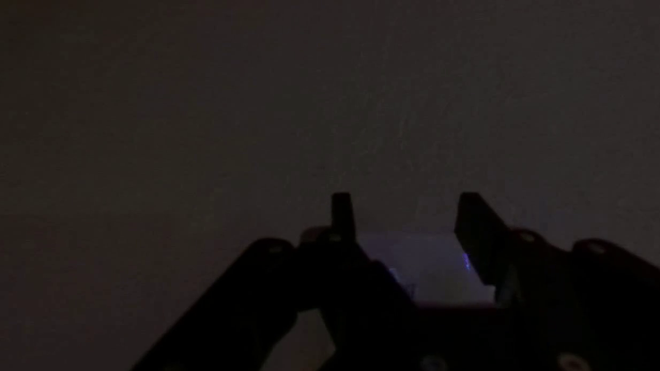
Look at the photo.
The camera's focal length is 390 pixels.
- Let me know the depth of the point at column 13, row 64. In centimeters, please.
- 41.3 cm
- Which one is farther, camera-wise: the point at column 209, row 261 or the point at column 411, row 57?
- the point at column 411, row 57
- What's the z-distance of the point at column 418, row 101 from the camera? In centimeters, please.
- 26.4 cm
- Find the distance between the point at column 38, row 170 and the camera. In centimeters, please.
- 30.5 cm
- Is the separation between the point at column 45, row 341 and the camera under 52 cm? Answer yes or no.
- yes
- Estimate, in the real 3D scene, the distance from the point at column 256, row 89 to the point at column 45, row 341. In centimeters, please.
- 21.0 cm
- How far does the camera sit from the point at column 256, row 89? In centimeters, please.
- 30.6 cm
